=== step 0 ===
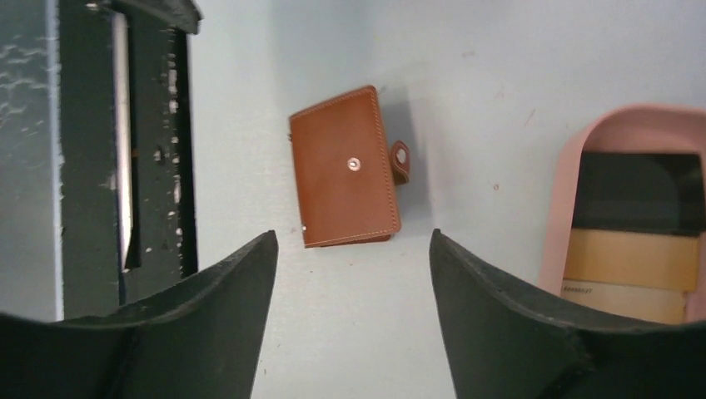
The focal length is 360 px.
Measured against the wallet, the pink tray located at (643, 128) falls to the right in the image.
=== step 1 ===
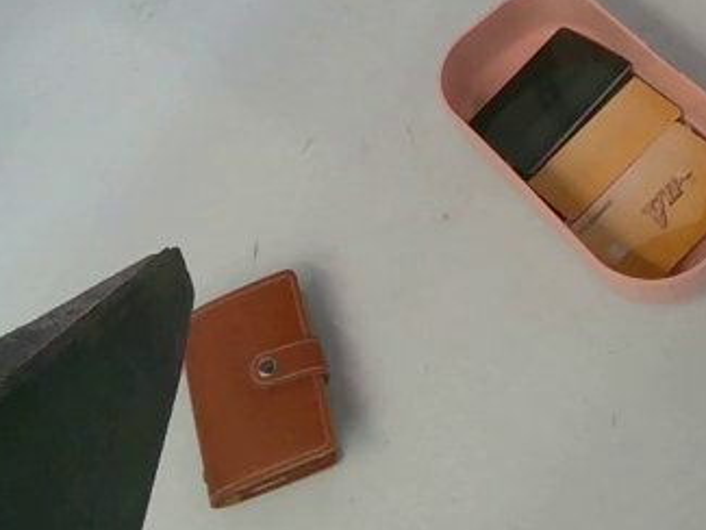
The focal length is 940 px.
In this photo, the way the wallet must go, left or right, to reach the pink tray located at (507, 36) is right.
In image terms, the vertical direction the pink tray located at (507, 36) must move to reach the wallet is down.
